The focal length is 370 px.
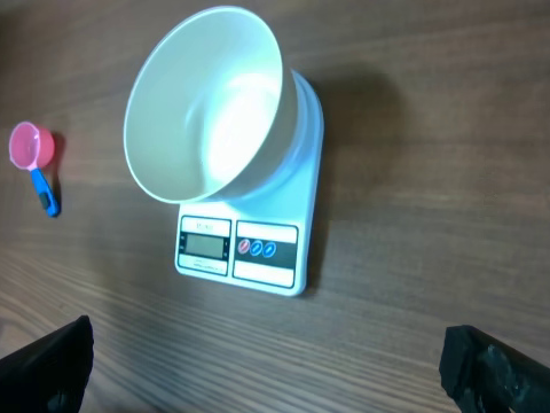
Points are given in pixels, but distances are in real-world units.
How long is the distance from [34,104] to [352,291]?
2.199 feet

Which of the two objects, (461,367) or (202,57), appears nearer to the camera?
(461,367)

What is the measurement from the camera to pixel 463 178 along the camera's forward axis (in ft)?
0.936

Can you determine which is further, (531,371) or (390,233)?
(390,233)

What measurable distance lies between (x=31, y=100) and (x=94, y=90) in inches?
7.88

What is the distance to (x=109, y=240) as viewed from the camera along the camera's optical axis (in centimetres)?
48.9

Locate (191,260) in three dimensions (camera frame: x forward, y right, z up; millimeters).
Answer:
(385, -86, -56)

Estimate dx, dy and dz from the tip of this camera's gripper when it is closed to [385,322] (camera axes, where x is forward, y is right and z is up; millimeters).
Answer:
(200, 89, -58)

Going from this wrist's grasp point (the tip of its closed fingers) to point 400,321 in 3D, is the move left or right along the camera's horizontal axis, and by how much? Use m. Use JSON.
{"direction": "right", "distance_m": 0.099}

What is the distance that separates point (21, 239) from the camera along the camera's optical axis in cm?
60.7

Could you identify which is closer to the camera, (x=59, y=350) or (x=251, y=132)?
(x=59, y=350)

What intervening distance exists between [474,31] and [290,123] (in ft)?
0.557

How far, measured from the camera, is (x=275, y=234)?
33.5 cm

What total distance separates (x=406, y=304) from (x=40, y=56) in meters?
0.769

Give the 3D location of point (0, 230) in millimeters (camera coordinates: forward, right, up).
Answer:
(650, -486, -42)

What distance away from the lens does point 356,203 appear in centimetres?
32.5

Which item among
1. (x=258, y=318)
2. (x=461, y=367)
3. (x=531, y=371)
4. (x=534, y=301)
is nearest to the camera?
(x=531, y=371)

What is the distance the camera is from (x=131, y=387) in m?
0.422

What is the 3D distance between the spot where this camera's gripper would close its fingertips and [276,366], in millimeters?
265

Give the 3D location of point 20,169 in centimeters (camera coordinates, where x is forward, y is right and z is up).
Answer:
(65.4, -45.4, 6.6)

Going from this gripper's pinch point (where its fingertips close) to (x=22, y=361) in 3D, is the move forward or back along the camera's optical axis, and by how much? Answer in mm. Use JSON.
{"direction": "back", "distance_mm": 25}

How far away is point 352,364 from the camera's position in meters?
0.303

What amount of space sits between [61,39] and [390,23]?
60.8cm

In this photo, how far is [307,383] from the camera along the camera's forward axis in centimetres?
31.9

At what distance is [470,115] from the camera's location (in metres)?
0.290

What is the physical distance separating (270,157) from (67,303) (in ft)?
1.326

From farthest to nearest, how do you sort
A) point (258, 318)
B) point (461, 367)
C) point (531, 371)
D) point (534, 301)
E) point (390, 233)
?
point (258, 318), point (390, 233), point (534, 301), point (461, 367), point (531, 371)
